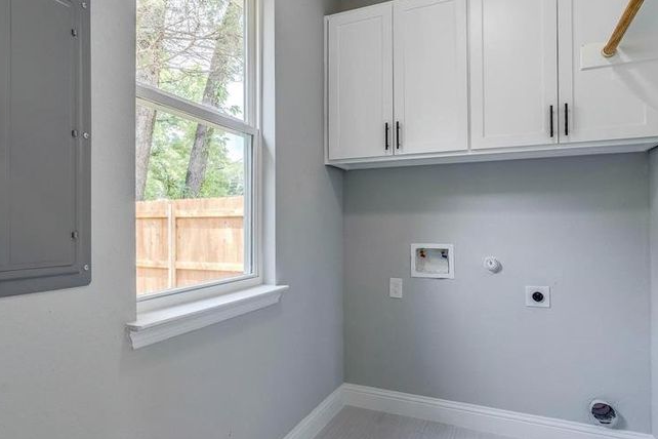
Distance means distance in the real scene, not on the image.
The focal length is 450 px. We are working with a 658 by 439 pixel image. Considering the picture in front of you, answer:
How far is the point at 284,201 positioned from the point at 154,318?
0.98m

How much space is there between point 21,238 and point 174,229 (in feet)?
2.04

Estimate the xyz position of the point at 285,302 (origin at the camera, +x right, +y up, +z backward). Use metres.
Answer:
(-0.21, -0.40, -2.14)

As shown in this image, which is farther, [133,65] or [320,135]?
[320,135]

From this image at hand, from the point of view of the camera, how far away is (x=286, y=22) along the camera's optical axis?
2191 millimetres

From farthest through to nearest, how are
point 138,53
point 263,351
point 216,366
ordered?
point 263,351 → point 216,366 → point 138,53

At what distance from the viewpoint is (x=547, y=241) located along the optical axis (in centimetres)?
252

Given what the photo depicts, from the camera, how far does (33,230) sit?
3.12 feet

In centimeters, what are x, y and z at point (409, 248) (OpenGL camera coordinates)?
(47, -18, -277)

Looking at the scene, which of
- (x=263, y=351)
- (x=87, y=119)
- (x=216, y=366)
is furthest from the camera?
(x=263, y=351)

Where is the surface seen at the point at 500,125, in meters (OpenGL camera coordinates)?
(0.82, 0.45, -2.27)

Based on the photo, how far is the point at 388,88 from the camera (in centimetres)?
247

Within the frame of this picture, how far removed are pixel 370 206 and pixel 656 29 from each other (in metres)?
1.62

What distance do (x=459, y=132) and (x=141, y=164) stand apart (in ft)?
5.20

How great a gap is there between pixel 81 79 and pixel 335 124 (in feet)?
5.39

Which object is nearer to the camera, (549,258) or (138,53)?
(138,53)

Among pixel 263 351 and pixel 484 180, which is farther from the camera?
pixel 484 180

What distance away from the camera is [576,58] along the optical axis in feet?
7.00

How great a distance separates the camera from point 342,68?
2.58m

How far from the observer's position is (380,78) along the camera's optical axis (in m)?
2.49

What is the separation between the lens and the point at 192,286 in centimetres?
162

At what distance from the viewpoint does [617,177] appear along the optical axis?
2401 millimetres

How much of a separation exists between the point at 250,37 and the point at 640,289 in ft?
7.38
